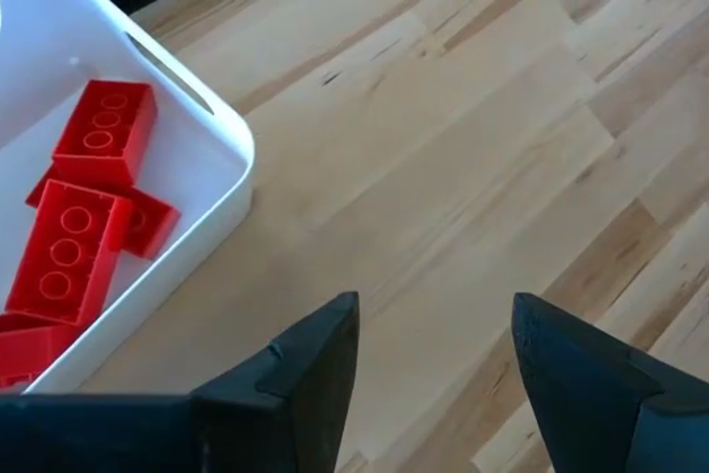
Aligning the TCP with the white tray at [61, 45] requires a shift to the left.
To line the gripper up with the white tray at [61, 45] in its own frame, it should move 0.194m to the left and 0.076m up.
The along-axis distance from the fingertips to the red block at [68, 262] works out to 0.090m.
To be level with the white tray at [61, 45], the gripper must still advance 0.150m.
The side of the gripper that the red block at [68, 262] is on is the left.
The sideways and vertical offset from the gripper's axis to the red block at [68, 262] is 0.172m to the left and 0.024m down.
